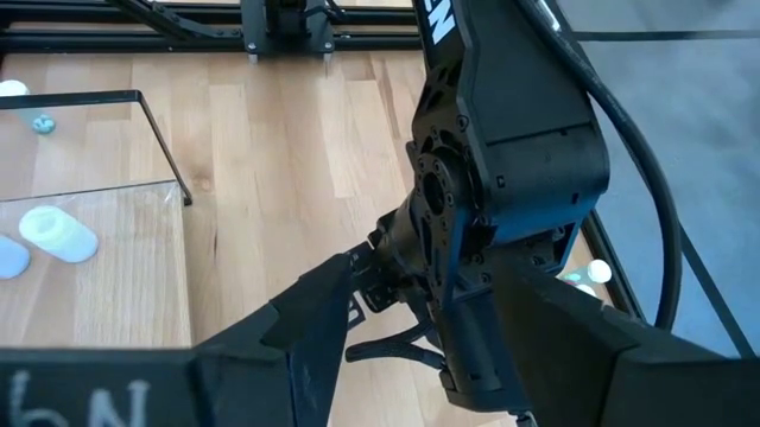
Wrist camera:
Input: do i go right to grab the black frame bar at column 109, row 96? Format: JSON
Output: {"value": false}
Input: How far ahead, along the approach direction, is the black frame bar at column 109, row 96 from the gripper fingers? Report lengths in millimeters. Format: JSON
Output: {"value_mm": 199}
